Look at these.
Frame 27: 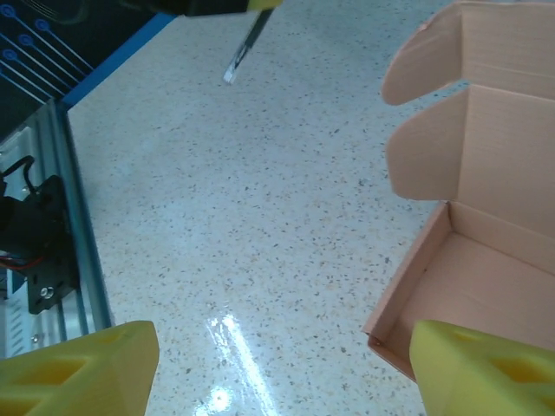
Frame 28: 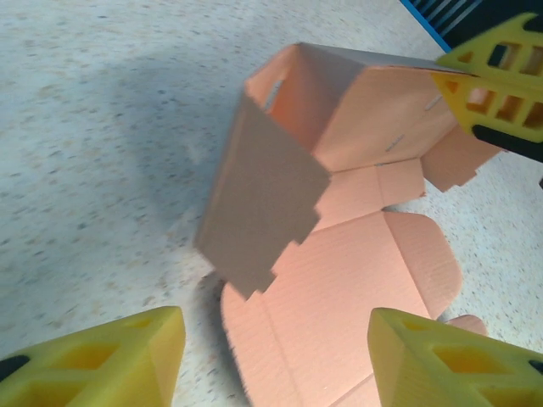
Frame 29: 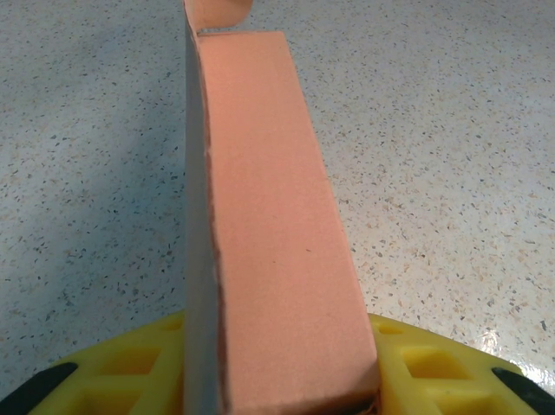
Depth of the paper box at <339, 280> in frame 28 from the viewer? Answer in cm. 23.0 cm
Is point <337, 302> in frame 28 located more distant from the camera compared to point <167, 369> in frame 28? yes
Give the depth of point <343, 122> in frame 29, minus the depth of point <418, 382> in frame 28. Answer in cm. 21.2 cm
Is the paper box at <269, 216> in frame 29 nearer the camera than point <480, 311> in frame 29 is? yes
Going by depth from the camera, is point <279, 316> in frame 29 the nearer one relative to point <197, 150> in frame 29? yes
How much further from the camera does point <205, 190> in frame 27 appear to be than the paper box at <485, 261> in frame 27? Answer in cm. 13.7 cm
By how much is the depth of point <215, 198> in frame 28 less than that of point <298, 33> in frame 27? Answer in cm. 26.9 cm
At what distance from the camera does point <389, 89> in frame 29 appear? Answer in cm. 30.1 cm
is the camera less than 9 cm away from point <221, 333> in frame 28 no
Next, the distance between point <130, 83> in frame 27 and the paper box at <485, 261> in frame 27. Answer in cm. 53.3 cm
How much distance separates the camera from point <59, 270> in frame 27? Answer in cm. 39.5 cm
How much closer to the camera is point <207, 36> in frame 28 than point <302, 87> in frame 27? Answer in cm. 9.3 cm
